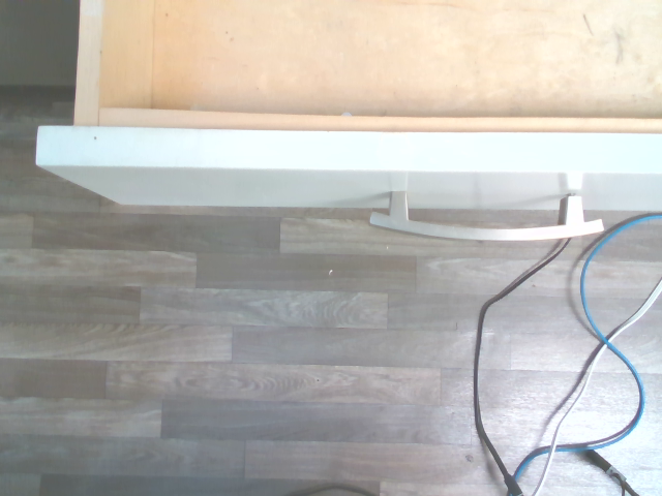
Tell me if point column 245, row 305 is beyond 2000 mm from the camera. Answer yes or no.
no

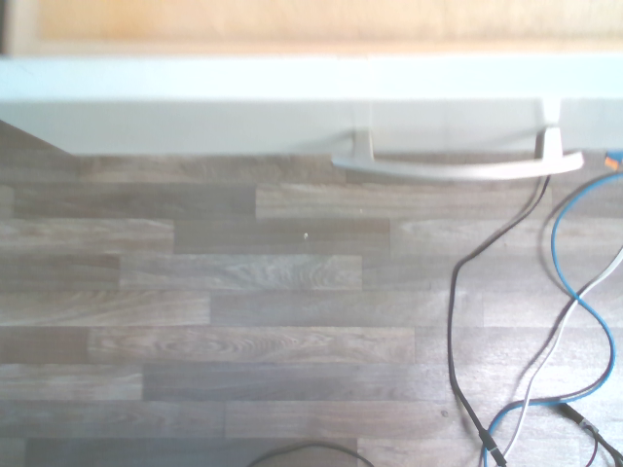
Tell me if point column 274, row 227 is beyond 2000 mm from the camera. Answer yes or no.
no

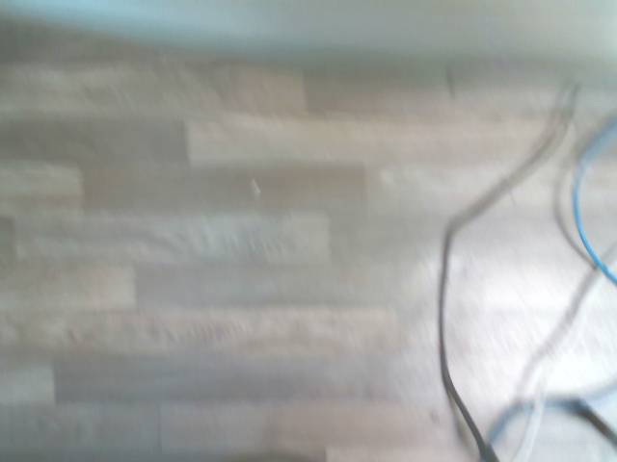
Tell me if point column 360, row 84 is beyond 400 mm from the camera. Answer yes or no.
yes

